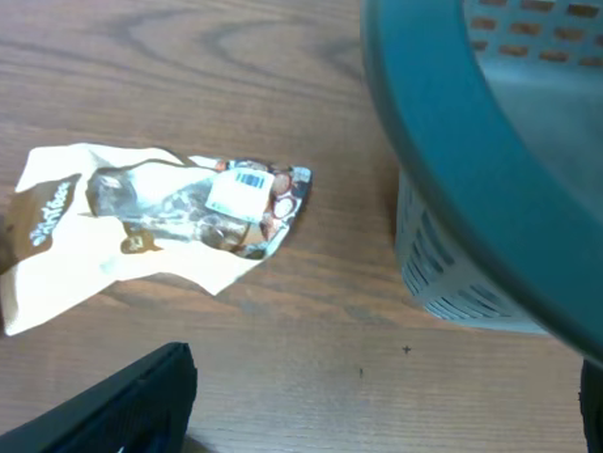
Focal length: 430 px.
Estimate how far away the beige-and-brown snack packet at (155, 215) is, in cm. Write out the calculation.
Actual size ~ 21.7 cm
Opposite edges: (7, 245), (309, 184)
Size in the image = sqrt((309 - 7)**2 + (245 - 184)**2) = 308 px
Depth = focal length * actual size / size in the image = 430 * 21.7 / 308 = 30.3 cm
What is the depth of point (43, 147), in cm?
35.1
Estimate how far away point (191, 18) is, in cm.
40.7
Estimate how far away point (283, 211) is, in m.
0.324
